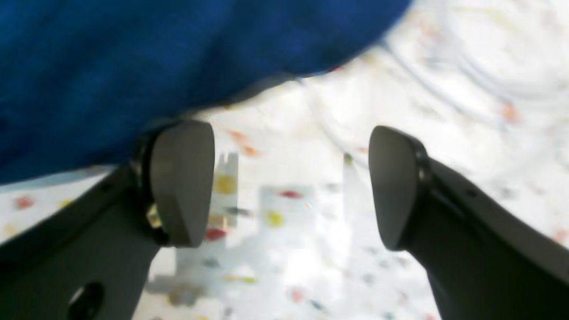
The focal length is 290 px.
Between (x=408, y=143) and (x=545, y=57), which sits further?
(x=545, y=57)

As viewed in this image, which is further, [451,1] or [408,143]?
[451,1]

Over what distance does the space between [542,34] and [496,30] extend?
28 mm

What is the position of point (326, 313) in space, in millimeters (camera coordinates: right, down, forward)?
(27, 99, 182)

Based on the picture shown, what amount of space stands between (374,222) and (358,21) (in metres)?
0.12

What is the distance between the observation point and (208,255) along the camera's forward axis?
0.591ft

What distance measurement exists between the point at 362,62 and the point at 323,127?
44 millimetres

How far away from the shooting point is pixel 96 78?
0.518 ft

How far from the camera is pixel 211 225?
0.18m

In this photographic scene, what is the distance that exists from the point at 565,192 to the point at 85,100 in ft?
0.95

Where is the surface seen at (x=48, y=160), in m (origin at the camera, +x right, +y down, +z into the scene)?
(-0.140, 0.000, 0.172)

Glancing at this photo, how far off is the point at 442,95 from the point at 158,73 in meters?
0.16

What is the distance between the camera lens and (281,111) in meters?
0.17

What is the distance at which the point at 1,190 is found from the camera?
7.01 inches

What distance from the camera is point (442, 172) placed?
0.254ft

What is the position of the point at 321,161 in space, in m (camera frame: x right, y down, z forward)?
(0.022, 0.001, 0.174)

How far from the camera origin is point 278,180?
0.576 feet

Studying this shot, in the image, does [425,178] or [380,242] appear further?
[380,242]

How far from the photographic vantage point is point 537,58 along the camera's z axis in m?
0.17

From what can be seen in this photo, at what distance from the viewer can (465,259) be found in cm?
6.4

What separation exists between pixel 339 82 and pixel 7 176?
205mm
